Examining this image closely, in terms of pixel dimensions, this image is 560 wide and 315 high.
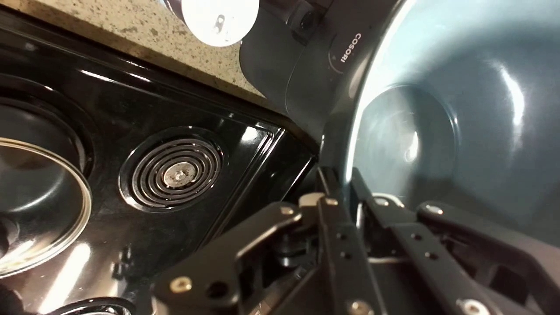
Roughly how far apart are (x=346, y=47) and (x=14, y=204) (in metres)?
0.452

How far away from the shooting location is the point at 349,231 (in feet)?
0.328

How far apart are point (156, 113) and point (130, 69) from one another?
0.228 feet

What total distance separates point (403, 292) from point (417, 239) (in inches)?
0.76

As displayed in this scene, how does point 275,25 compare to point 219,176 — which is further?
point 219,176

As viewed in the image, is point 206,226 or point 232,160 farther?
point 206,226

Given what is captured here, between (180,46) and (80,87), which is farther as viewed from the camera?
(180,46)

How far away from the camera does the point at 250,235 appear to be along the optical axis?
0.347 feet

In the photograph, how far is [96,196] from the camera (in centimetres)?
48.9

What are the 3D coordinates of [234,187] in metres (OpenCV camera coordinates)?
(-0.094, 0.058, 0.640)

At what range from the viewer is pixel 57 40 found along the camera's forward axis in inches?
14.24

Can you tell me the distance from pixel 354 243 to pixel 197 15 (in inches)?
12.11

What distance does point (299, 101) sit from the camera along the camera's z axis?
1.386 feet

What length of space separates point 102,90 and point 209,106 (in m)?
0.151

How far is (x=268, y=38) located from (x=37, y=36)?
270 mm

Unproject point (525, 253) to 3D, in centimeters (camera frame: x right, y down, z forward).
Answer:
(7.2, 2.8, 9.5)

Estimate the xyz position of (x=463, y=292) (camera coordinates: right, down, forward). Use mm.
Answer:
(43, 32, 76)

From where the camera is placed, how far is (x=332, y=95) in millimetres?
382

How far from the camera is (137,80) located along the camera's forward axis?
1.375ft

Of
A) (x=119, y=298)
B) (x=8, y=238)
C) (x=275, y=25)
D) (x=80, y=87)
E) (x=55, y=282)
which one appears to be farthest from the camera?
(x=119, y=298)

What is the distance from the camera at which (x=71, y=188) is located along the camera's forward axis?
1.318 feet

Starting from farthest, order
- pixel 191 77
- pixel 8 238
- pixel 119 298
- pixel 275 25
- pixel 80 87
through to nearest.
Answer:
pixel 119 298 > pixel 191 77 > pixel 275 25 > pixel 80 87 > pixel 8 238

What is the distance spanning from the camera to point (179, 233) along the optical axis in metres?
0.639
